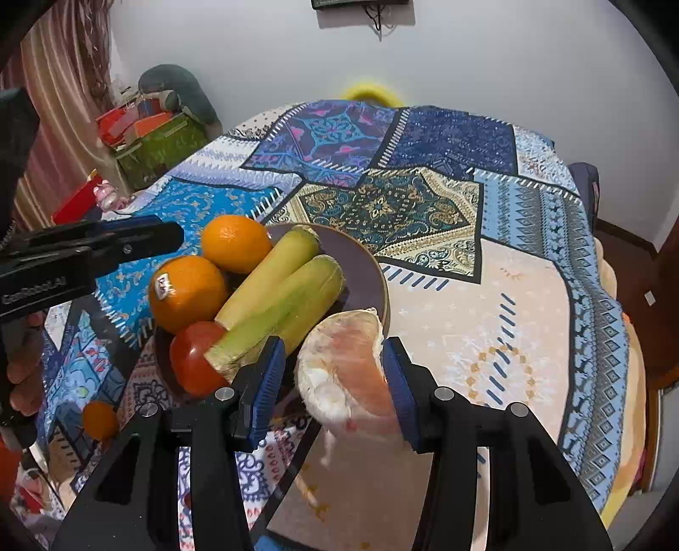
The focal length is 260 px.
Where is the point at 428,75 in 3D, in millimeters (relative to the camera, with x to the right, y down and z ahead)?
(411, -868, 797)

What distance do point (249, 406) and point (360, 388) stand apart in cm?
5.7

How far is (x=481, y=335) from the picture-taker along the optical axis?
0.162m

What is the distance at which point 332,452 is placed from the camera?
132 mm

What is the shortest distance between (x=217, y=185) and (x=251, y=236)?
22.8 centimetres

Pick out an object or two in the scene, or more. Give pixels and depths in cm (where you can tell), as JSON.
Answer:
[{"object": "green box", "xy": [161, 144], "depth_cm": 104.2}, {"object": "small orange fruit", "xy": [100, 420]}, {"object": "peeled pink pomelo wedge", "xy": [348, 365], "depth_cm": 12.7}, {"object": "plate", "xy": [361, 263], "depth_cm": 20.8}]

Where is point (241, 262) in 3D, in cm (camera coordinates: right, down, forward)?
(-7.2, -1.5, 20.0)

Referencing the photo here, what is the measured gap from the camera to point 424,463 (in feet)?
0.396

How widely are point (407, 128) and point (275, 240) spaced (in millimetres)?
321

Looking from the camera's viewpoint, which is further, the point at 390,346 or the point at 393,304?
the point at 393,304

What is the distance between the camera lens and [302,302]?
0.155 m

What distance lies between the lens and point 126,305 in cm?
23.4

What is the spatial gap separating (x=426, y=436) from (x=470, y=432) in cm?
1.3

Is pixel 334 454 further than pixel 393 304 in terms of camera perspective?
No

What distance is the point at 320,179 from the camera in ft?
1.141

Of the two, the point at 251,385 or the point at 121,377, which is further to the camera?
the point at 121,377

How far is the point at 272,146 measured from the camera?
381 mm

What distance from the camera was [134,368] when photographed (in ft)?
0.583
